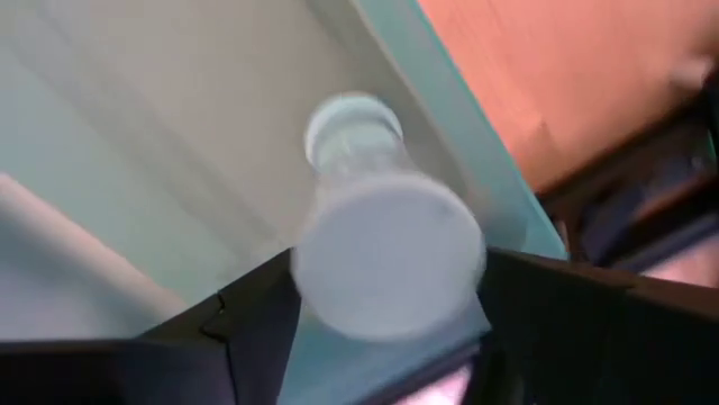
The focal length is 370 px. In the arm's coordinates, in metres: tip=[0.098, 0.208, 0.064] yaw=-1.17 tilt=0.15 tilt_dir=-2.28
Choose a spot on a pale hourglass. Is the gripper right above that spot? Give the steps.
Pale hourglass: at (382, 248)
Where the gripper would land: (393, 263)
Error right in the image ≈ -0.006 m
Error up in the image ≈ 0.019 m
Image right, in the arm's axes = (cos(yaw), sin(yaw)) = (cos(-1.17), sin(-1.17)) = (0.390, -0.921)
Image up, in the arm's axes = (-sin(yaw), cos(yaw)) = (0.921, 0.390)
Move = error right × image right + error up × image up = -0.006 × (0.390, -0.921) + 0.019 × (0.921, 0.390) = (0.015, 0.013) m
Target = tip + move = (0.098, 0.208) + (0.015, 0.013) = (0.113, 0.221) m
Distance to move = √(0.015² + 0.013²) = 0.01985 m
Lined up (within 0.02 m)? 0.01985 < 0.02, so yes
